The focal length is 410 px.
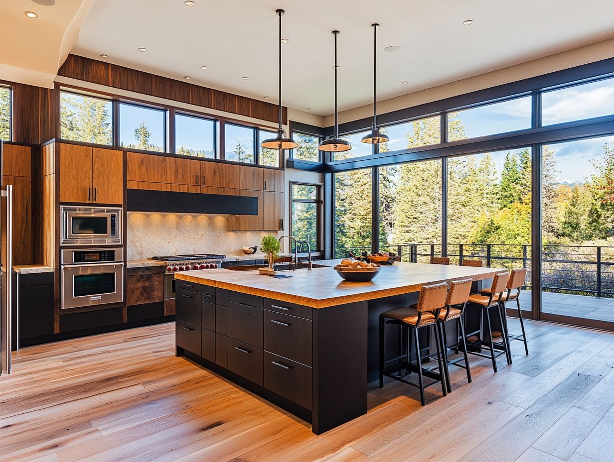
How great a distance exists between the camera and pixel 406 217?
727 cm

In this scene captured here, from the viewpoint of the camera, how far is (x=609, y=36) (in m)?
4.91

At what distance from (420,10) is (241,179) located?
371cm

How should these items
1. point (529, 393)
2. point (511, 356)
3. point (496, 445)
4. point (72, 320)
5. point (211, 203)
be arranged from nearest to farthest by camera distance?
point (496, 445)
point (529, 393)
point (511, 356)
point (72, 320)
point (211, 203)

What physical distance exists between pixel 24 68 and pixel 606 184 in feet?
23.9

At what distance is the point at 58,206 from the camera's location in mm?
4832

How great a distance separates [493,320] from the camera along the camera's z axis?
4.53m

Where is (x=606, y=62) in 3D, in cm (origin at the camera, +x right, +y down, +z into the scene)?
(371, -209, 503)

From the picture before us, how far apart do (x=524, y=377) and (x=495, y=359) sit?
0.28 metres

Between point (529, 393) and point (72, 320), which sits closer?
point (529, 393)

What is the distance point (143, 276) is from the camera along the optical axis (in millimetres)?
5520

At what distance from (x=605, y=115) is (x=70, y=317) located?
7059mm

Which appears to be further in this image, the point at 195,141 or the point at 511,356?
the point at 195,141

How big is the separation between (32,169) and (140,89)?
1882mm

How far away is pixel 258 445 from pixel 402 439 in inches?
35.1

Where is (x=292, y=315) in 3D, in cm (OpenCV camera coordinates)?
(-10, 58, 277)

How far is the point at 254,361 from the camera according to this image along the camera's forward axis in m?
3.14

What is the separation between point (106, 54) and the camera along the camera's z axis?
5402mm

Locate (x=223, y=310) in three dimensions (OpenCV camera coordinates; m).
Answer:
(-0.72, 0.69, 3.51)

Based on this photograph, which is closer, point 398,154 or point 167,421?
point 167,421

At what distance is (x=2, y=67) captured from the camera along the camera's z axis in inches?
185

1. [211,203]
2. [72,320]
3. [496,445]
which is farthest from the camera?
[211,203]

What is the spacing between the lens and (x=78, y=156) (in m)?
5.00
